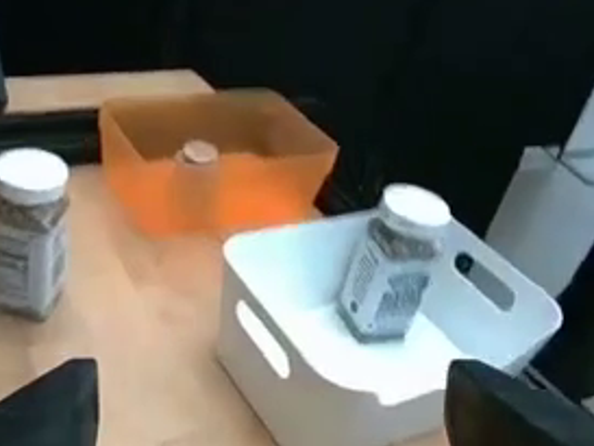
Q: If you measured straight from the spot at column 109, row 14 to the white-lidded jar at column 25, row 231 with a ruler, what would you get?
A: 38.4 inches.
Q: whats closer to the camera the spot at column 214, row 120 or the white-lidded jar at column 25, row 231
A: The white-lidded jar at column 25, row 231.
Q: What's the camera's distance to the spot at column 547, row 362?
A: 73.9 inches.
